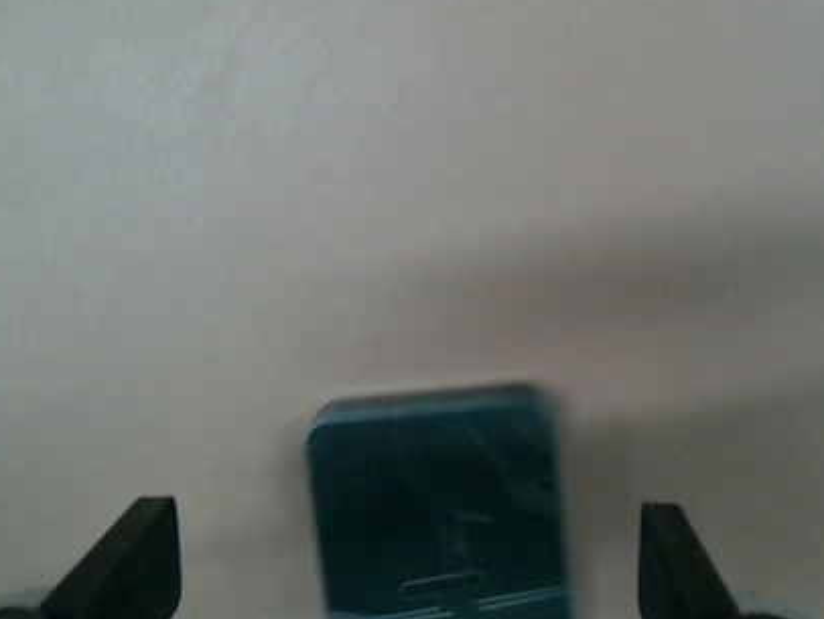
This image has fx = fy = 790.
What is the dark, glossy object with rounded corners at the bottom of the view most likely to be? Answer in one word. Phone
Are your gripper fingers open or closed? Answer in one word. Open
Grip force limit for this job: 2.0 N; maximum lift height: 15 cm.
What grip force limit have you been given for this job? The grip force limit is 2.0 N.
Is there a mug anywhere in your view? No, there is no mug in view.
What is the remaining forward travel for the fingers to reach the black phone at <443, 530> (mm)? 57
